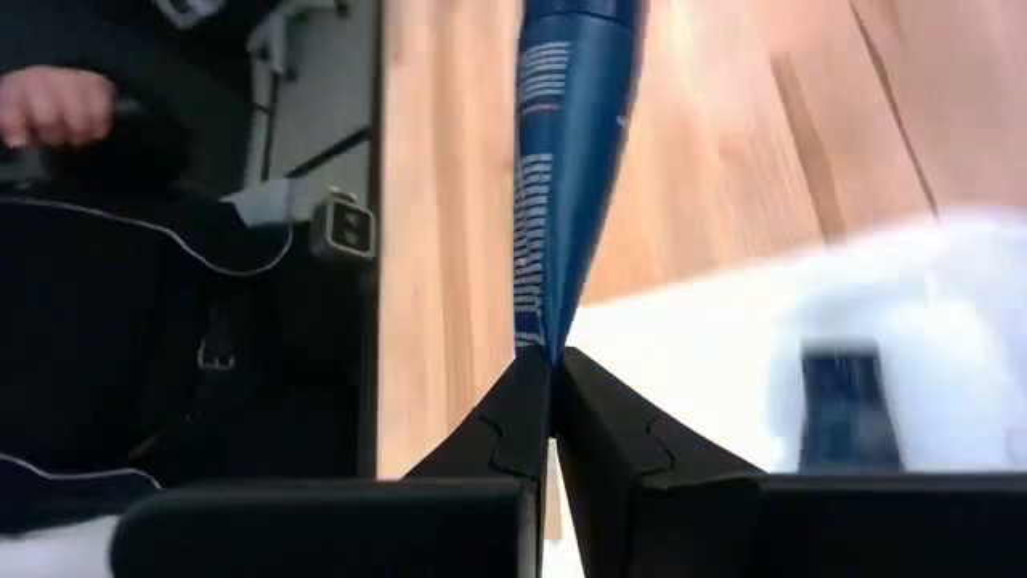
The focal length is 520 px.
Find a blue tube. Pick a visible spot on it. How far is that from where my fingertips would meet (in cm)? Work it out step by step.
Where the fingertips would meet: pixel (561, 375), depth ≈ 10.9 cm
Blue tube: pixel (580, 55), depth ≈ 10.8 cm
Ahead = object depth - fingertip depth = 10.8 - 10.9 = -0.1 cm
Right of the fingertips ≈ 0.4 cm
Down from the fingertips ≈ -6.6 cm
Straight-line distance = √(ahead² + right² + down²) = √((-0.1)² + 0.4² + (-6.6)²) = 6.6 cm
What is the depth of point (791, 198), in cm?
27.0
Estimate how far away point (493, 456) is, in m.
0.06
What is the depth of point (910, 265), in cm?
22.8
